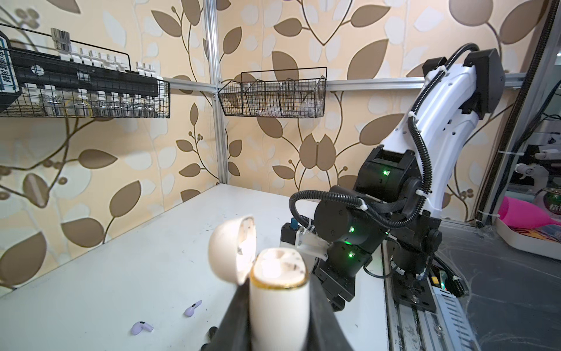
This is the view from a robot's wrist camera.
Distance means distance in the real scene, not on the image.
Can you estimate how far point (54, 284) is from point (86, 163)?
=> Going straight from point (86, 163) to point (54, 284) covers 0.265 m.
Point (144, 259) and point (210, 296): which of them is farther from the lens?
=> Of point (144, 259) and point (210, 296), the one sitting further away is point (144, 259).
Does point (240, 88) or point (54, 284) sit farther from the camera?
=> For point (240, 88) versus point (54, 284), the deeper object is point (240, 88).
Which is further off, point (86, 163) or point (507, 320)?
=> When point (86, 163) and point (507, 320) are compared by camera distance, the farther is point (86, 163).
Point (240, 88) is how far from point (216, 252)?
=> Measured in 3D, the distance from point (216, 252) to point (240, 88) is 0.841 m.
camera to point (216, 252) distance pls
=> In camera coordinates, point (216, 252) has a depth of 0.076 m.
